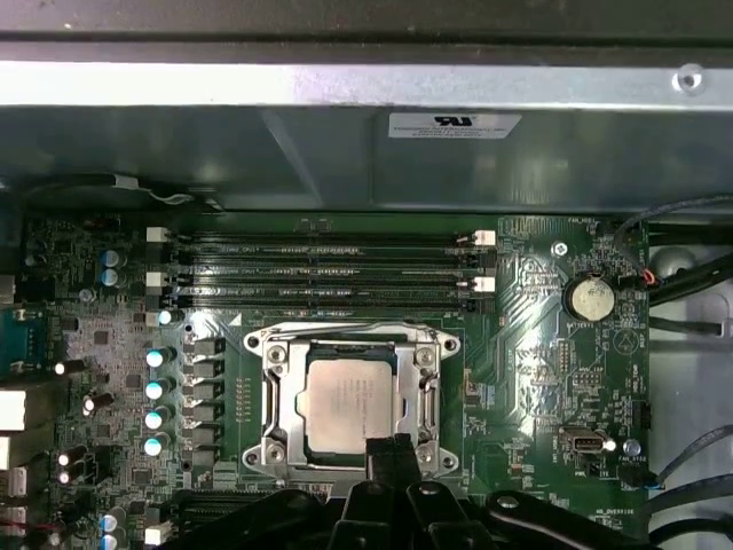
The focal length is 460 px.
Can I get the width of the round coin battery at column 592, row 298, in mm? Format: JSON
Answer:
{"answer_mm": 24}
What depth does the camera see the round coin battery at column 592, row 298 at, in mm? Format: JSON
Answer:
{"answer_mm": 212}
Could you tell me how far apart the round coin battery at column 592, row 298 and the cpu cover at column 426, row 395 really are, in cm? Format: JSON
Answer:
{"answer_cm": 9.0}
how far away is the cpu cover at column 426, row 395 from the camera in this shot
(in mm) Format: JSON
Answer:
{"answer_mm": 211}
